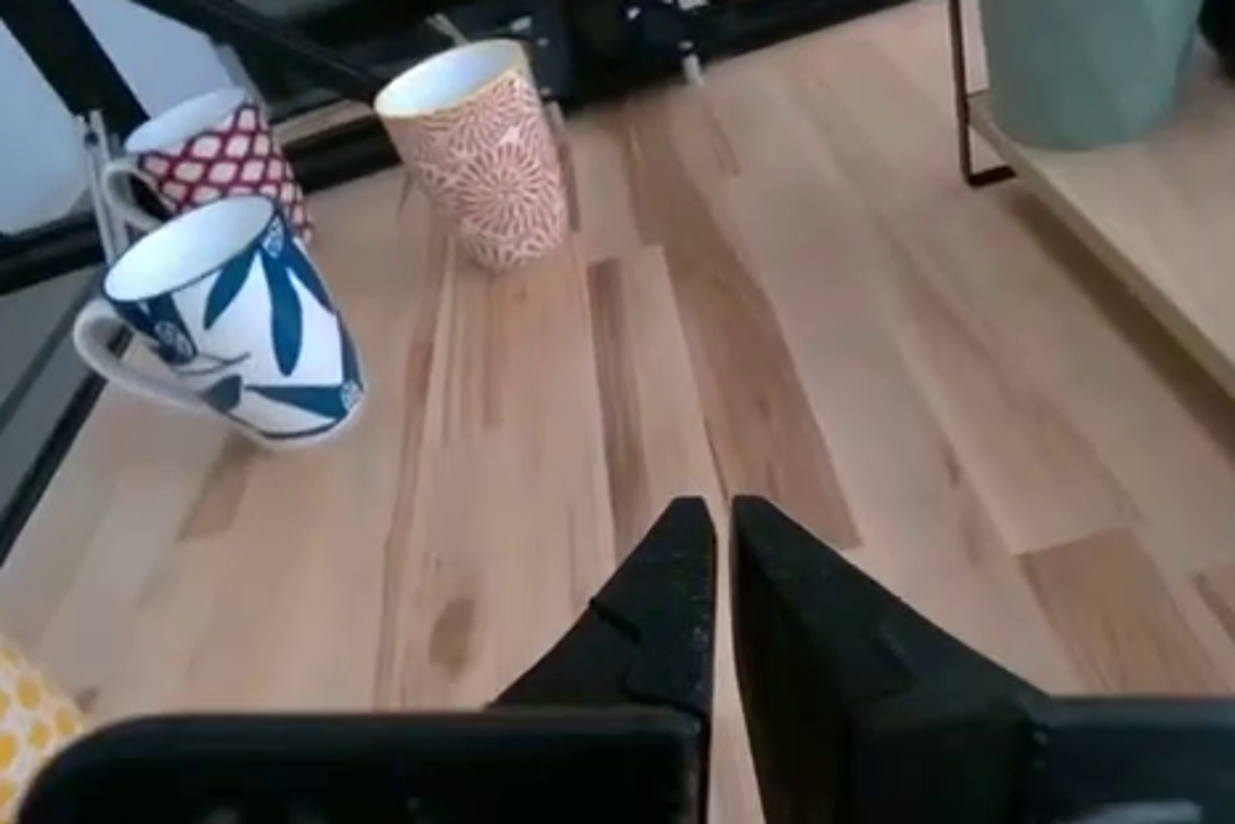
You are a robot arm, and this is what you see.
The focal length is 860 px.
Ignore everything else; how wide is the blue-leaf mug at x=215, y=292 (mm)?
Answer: 106mm
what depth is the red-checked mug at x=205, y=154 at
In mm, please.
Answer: 518mm
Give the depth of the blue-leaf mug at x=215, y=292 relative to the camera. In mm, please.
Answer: 361mm
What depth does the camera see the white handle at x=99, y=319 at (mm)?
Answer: 384mm
